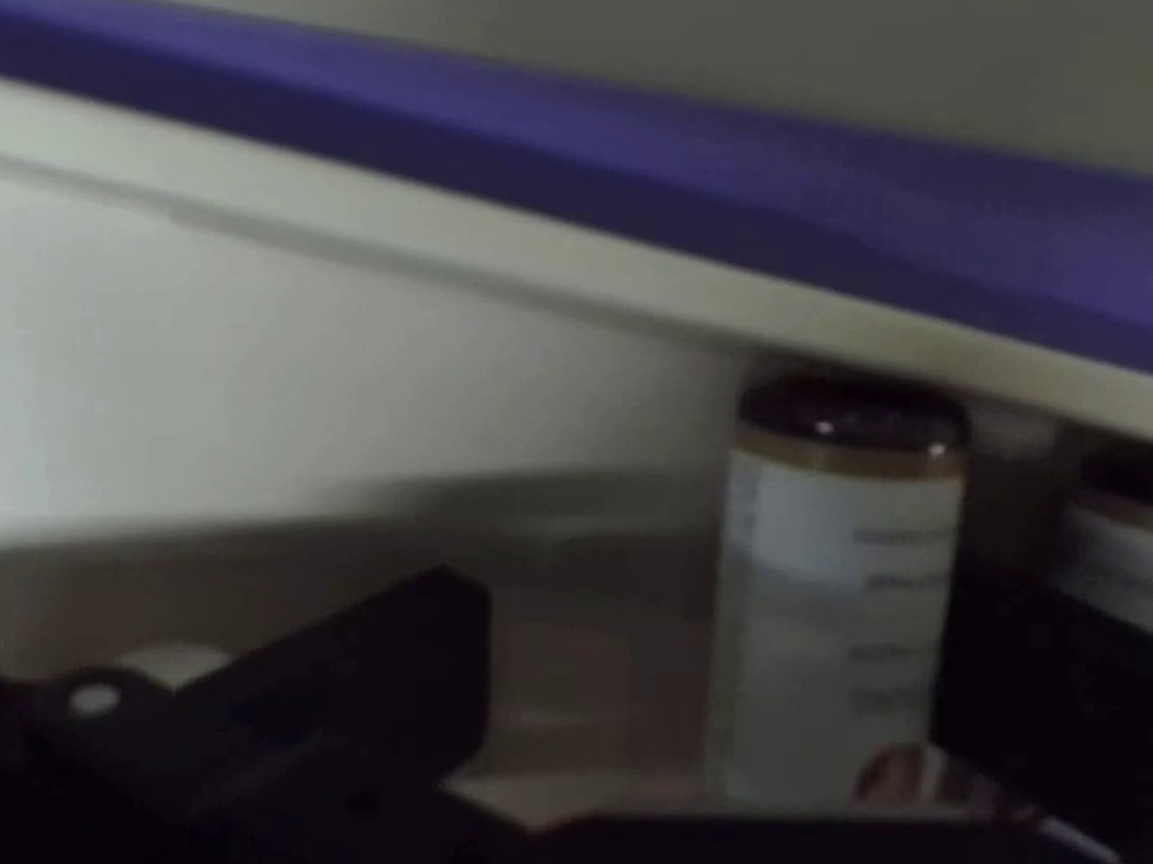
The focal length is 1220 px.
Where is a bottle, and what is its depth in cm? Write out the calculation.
Location: (855, 443)
Endpoints: (718, 586), (946, 604)
Apparent size = sqrt((946 - 718)^2 + (604 - 586)^2) = 229 px
Physical size: about 2.3 cm
Distance from the camera = focal length * physical size / apparent size = 1220 * 2.3 / 229 = 12.3 cm
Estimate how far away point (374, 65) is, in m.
0.129
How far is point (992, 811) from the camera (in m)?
0.091
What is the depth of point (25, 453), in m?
0.125
